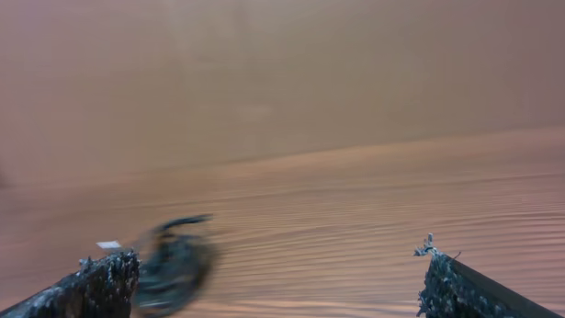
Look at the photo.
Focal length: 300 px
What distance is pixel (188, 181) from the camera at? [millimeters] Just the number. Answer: 632
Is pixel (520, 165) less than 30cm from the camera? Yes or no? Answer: No.
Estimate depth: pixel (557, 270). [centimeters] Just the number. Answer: 27.6
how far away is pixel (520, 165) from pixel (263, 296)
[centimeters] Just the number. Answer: 41.6
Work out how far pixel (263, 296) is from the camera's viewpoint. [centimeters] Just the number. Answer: 32.0
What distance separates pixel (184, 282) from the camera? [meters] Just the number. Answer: 0.342
